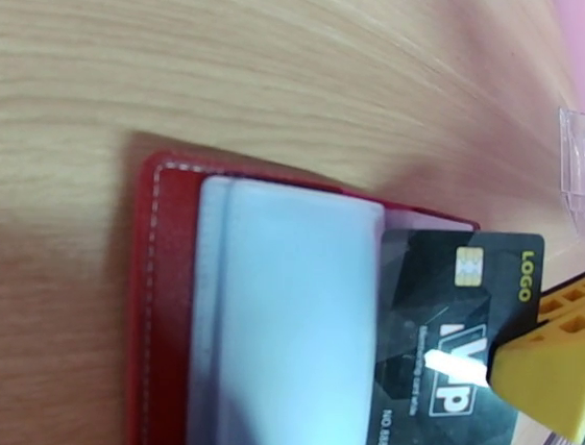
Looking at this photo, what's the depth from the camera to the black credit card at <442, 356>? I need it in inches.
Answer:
4.9 in
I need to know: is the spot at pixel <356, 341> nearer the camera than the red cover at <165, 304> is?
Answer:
nope
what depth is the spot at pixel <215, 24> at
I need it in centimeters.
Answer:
10.2 cm
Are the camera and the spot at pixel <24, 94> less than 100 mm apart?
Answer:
yep
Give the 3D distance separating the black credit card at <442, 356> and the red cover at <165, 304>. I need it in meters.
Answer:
0.086 m
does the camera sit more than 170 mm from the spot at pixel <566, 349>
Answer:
nope
